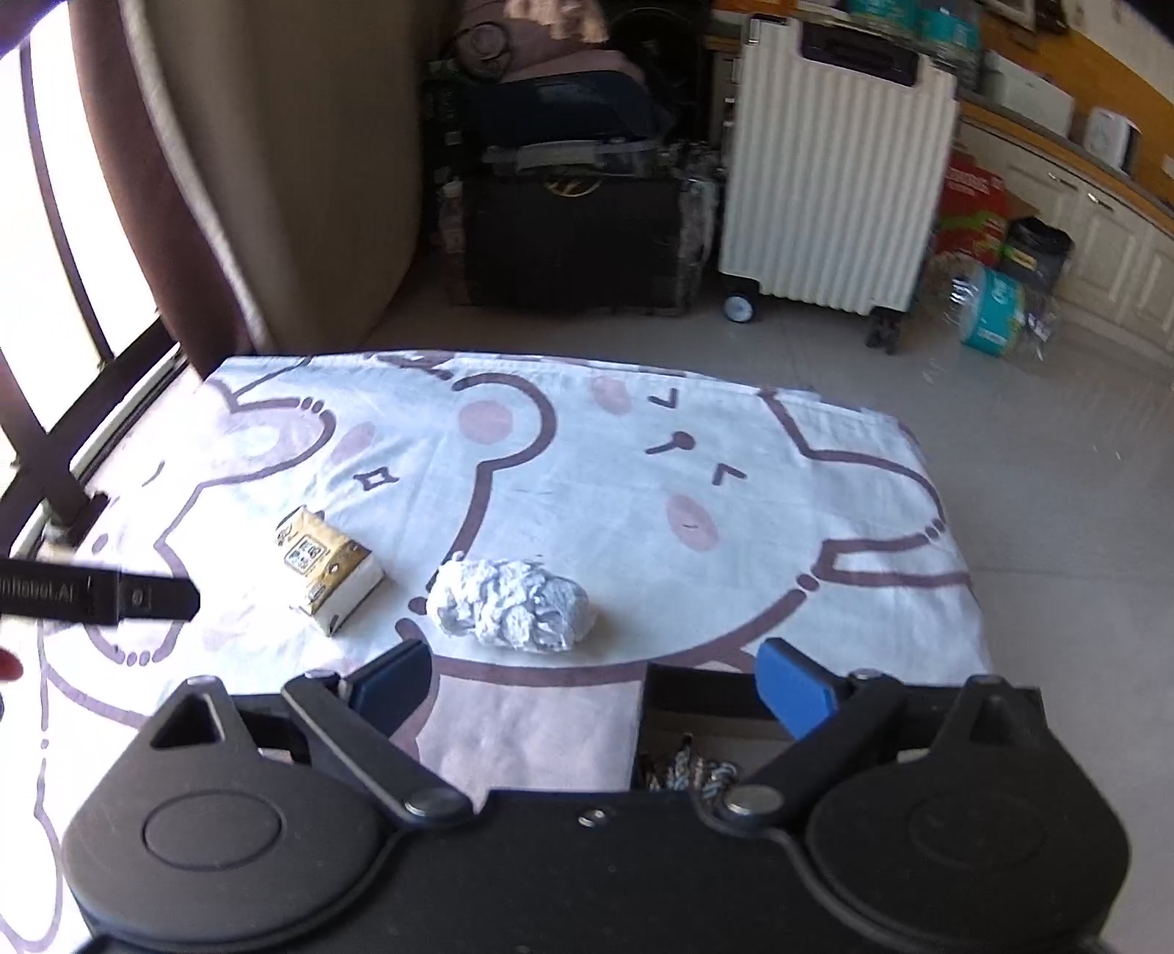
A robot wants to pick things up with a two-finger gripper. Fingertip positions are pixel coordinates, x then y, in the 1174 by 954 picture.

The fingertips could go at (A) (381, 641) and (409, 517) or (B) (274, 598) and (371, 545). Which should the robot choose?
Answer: B

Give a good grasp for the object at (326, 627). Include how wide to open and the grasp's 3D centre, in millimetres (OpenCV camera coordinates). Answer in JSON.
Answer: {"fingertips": [[278, 621], [357, 537]], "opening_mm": 75, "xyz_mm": [-171, 42, 301]}

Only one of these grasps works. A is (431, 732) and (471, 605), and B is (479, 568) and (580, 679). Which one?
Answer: B

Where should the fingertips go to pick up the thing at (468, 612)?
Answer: [[539, 691], [558, 568]]

